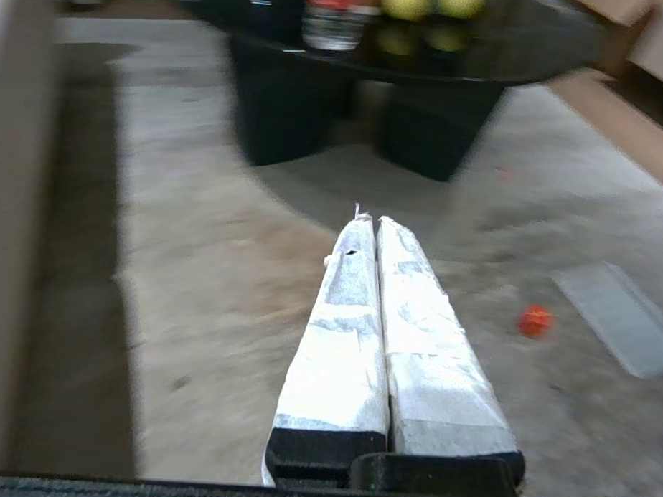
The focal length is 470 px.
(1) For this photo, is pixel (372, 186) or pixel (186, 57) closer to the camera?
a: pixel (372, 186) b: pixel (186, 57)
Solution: a
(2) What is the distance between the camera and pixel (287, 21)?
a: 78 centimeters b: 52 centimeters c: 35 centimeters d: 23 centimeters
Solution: a
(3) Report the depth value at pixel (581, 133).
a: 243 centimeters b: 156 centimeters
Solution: b
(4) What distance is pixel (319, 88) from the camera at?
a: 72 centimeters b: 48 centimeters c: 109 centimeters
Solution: c
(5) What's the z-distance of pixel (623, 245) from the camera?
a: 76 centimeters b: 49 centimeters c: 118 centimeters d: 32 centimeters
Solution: c
